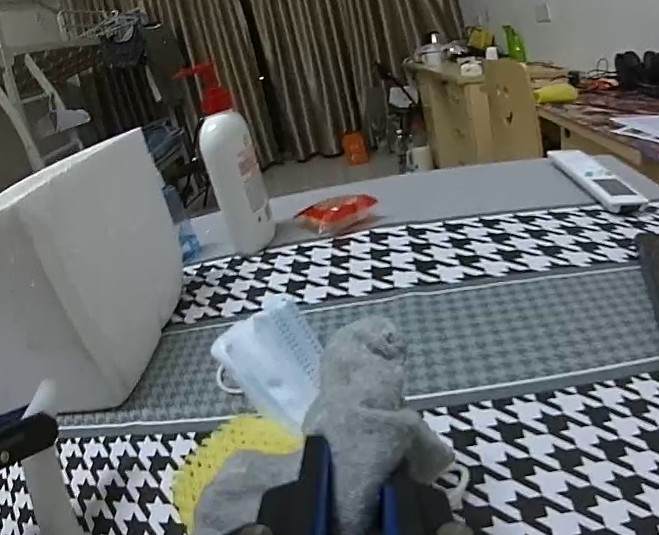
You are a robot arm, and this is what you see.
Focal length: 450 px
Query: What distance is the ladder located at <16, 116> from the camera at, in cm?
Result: 156.0 centimetres
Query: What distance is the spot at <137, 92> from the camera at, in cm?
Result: 362.0 centimetres
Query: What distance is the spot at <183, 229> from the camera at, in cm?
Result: 49.1 centimetres
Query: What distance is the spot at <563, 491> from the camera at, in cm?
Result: 16.2 centimetres
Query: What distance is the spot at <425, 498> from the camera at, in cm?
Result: 9.1 centimetres
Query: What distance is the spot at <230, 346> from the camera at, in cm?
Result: 21.2 centimetres
